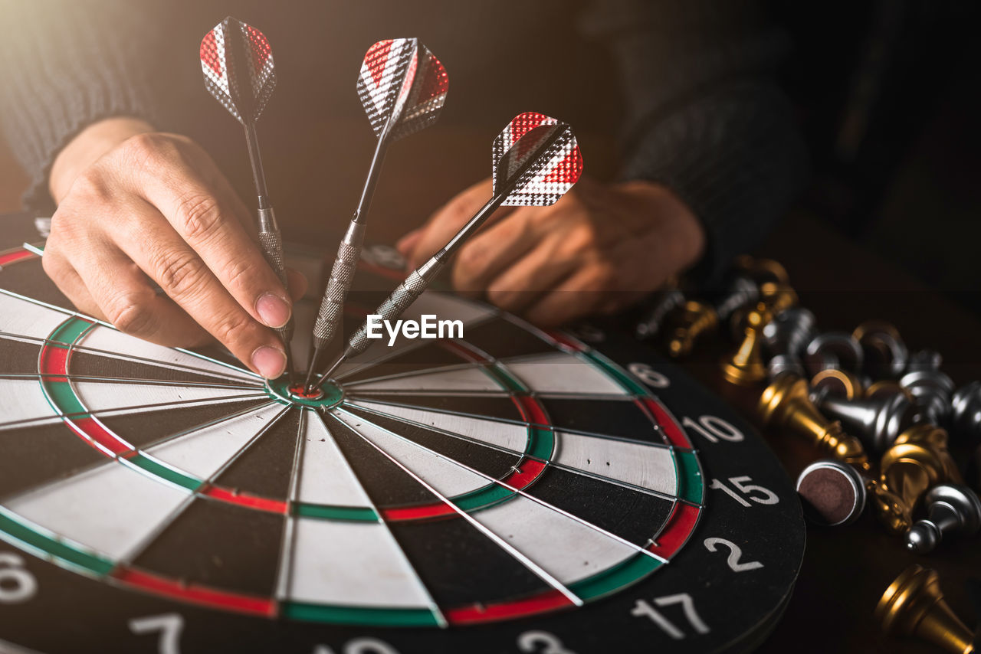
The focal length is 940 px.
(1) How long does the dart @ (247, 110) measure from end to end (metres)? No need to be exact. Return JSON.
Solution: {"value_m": 0.15}
